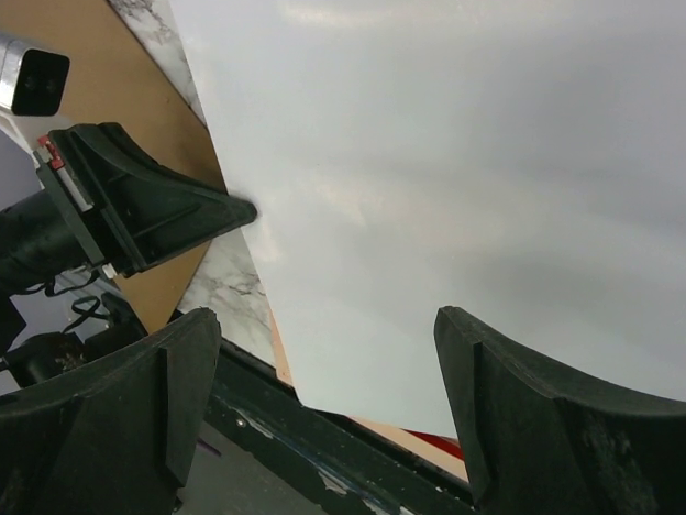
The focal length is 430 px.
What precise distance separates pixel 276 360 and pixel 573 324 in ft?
0.748

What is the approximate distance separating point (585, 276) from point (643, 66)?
9.1cm

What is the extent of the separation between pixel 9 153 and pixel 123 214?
0.493m

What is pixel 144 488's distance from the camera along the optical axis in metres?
0.091

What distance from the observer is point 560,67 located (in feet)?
0.592

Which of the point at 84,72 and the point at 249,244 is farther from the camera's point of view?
the point at 84,72

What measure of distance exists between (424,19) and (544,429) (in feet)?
0.655

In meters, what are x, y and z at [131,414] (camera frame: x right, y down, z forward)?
(-0.042, 0.031, 0.086)

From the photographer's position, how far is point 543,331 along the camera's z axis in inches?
8.86

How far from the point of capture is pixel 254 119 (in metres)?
0.285

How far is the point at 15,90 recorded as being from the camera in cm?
25.5

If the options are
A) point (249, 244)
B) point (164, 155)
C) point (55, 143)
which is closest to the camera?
point (55, 143)

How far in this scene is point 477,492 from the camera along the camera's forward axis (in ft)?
0.342

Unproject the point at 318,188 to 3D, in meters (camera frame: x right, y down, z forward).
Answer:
(-0.016, -0.044, 0.278)

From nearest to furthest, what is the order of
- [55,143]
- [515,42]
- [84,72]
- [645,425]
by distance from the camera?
[645,425]
[515,42]
[55,143]
[84,72]

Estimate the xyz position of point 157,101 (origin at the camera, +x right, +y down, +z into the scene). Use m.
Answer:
(-0.156, -0.131, 0.361)

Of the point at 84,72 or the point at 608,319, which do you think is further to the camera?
the point at 84,72

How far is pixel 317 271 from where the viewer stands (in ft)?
0.993

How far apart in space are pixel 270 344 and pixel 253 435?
0.469 ft

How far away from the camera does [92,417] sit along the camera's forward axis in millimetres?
73

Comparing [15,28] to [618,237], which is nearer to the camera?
[618,237]

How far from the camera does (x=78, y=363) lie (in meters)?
0.470

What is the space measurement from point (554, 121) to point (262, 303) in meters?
0.267
